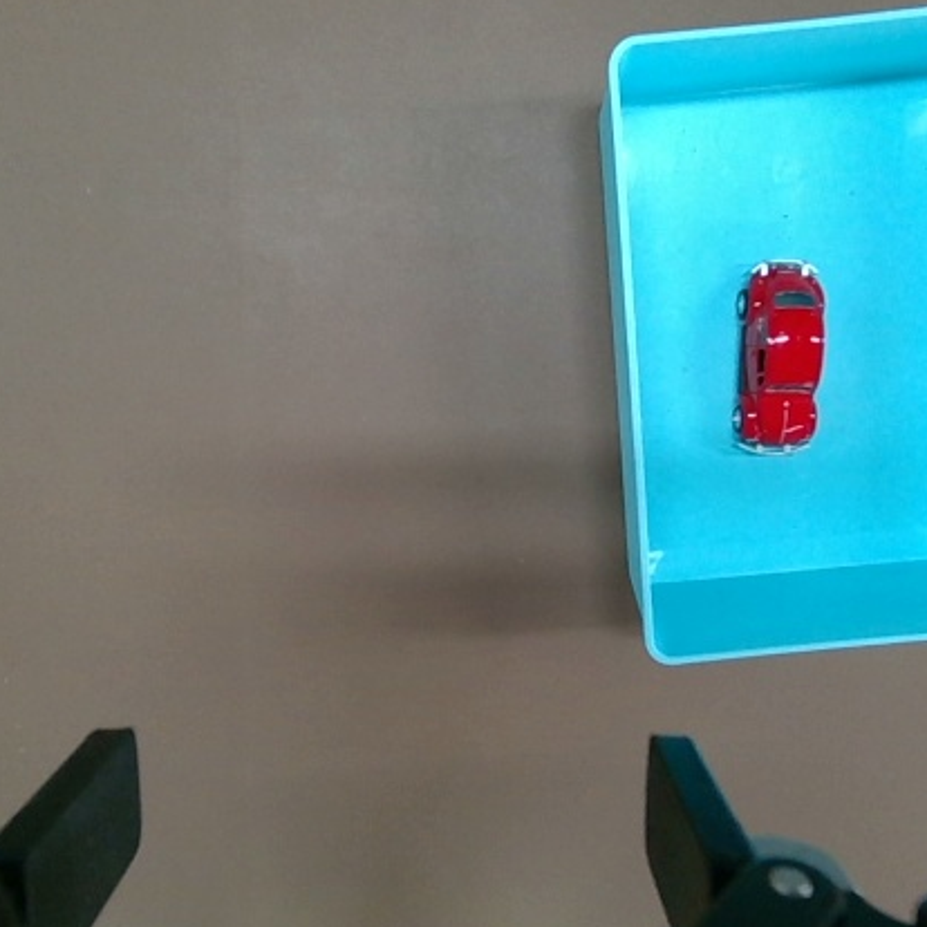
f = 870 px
(1) how far in front of the tool tip is the toy near [782, 298], along the approach
Solution: around 0.344 meters
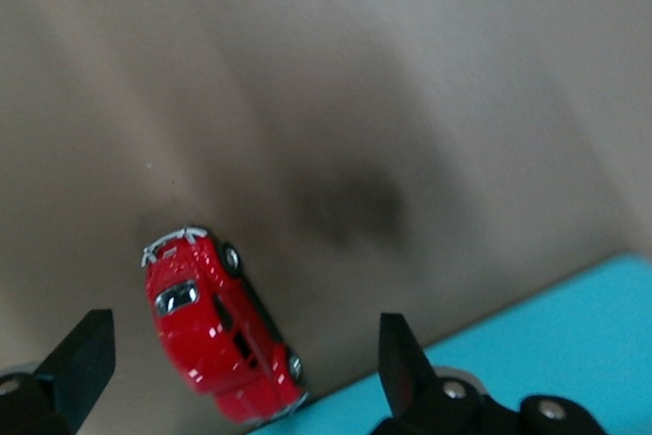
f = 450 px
(2) how far in front of the tool tip is the toy near [220, 336], along the approach
Solution: around 0.036 meters
